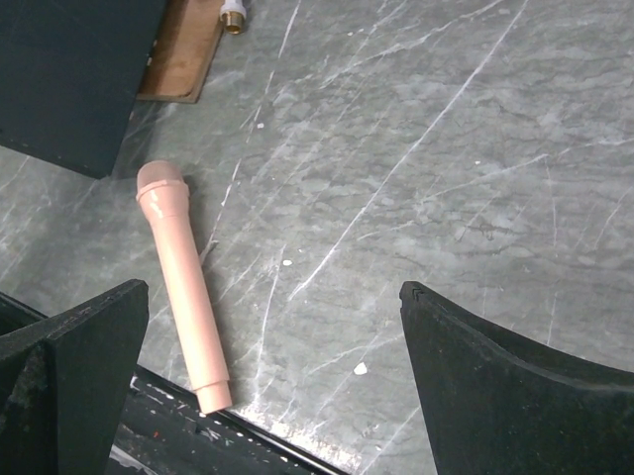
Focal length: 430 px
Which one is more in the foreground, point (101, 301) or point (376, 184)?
point (101, 301)

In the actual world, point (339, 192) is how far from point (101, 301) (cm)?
27.3

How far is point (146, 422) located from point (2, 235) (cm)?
32.6

